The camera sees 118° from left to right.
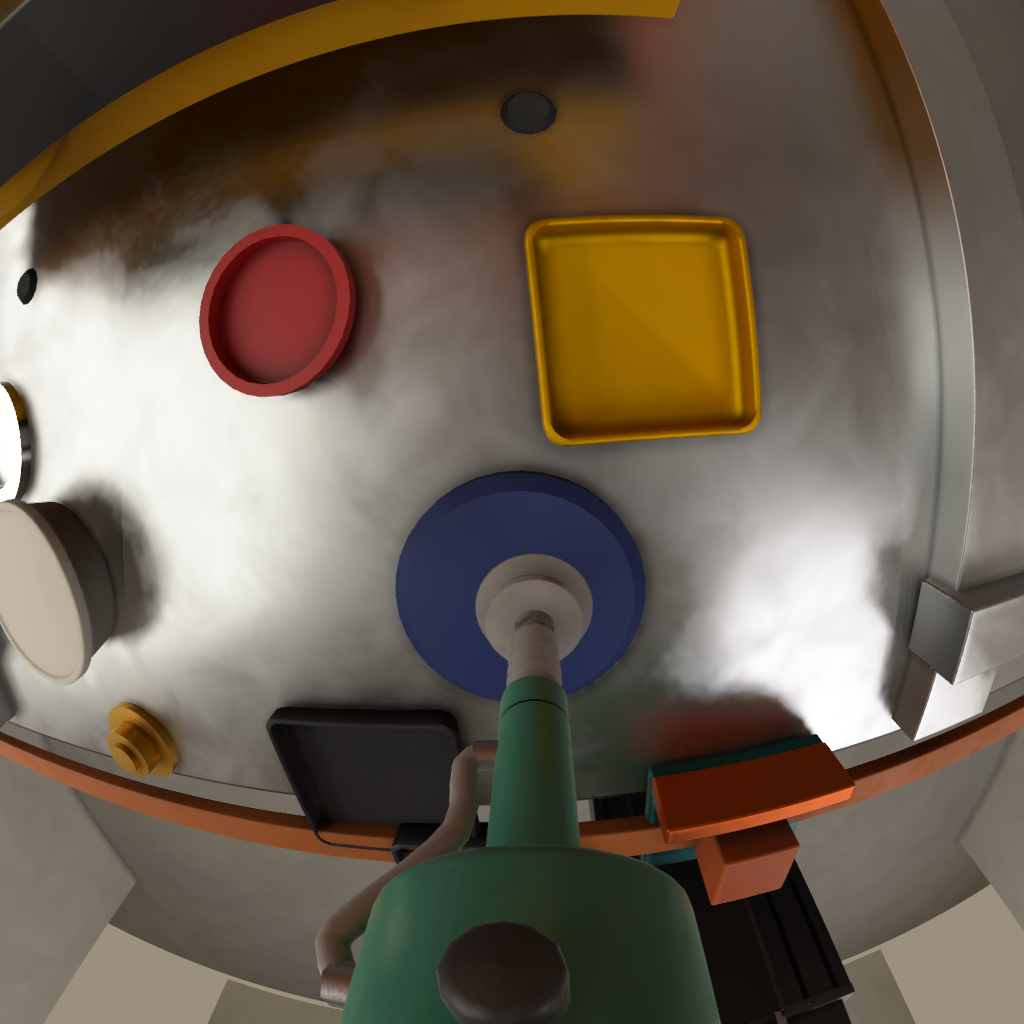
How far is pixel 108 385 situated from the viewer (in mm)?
226

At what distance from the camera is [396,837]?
0.275 metres

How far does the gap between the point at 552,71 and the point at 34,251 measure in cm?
36.7

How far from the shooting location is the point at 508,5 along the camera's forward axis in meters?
0.130

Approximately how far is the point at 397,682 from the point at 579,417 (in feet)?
0.568

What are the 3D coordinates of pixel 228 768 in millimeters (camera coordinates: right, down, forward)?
(-210, 190, 291)

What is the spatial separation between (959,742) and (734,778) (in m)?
0.230

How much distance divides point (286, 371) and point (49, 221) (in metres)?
0.260

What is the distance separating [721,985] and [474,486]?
61.1cm

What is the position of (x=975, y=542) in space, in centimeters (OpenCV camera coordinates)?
(27.0, 1.8, 19.9)

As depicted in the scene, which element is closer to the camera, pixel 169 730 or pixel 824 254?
pixel 824 254

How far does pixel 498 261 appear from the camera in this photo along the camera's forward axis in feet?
0.681

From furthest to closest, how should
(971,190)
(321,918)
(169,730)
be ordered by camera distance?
(321,918) → (169,730) → (971,190)

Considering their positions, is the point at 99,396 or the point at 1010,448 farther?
the point at 99,396

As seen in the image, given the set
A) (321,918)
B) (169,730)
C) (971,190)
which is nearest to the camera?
(971,190)

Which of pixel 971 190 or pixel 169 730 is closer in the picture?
pixel 971 190

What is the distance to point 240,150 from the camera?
192mm

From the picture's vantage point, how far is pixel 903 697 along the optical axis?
25.2 cm

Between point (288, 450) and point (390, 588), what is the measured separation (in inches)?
3.47

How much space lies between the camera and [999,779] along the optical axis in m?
1.257

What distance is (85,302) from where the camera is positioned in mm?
213

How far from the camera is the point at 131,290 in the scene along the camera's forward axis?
212 mm

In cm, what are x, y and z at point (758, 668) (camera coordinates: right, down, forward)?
(14.3, 9.1, 25.3)
